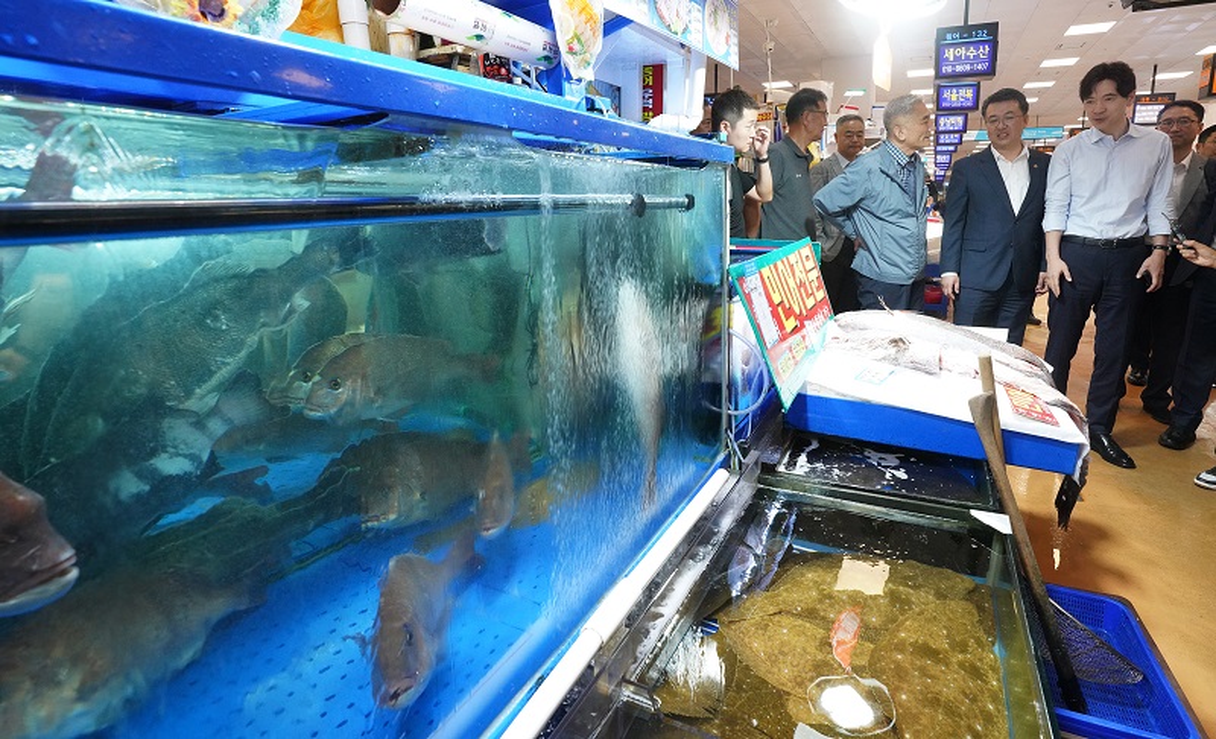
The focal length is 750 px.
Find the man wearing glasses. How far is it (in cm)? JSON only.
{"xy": [996, 222], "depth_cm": 391.7}
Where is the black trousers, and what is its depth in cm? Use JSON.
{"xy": [1111, 323], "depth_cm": 383.6}
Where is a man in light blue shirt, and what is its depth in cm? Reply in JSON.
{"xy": [1104, 242], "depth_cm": 373.9}
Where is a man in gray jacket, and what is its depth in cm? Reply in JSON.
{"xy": [886, 210], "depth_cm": 367.8}
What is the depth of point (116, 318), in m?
1.12
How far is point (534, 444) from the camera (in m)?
1.45
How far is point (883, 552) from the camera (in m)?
1.88
